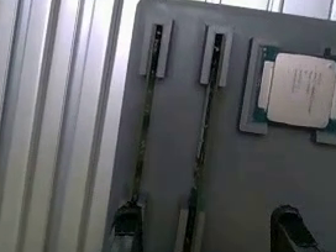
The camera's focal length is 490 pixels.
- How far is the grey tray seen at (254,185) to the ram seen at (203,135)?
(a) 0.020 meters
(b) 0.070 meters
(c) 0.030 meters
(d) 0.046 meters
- (d)
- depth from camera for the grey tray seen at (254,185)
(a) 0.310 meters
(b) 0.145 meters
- (a)
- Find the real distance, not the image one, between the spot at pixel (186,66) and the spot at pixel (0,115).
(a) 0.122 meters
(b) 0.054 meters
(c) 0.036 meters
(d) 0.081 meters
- (a)
